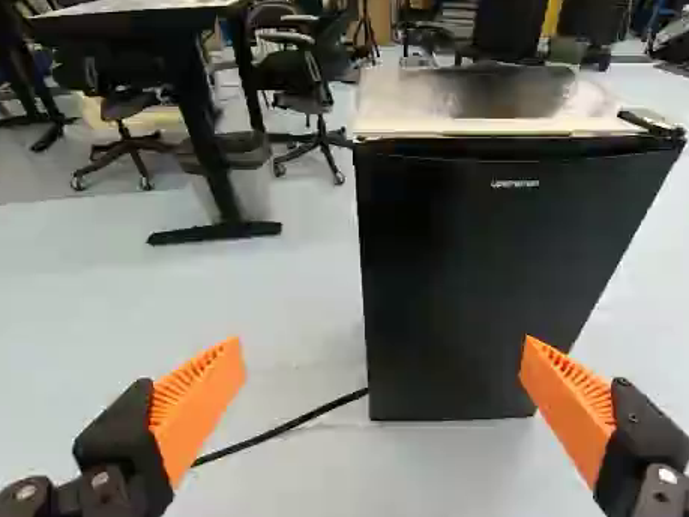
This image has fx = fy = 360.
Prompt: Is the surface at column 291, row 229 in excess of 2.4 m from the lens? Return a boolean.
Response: False

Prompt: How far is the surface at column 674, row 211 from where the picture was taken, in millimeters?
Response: The surface at column 674, row 211 sits about 1625 mm away.

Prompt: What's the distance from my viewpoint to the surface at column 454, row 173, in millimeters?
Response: The camera is 493 mm from the surface at column 454, row 173.

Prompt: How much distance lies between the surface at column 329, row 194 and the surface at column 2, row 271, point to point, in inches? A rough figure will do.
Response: About 53 in, straight-line.

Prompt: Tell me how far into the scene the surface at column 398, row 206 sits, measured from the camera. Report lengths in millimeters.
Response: It's roughly 535 mm from the lens.

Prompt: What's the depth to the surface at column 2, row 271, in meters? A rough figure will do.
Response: It's about 1.52 m away.

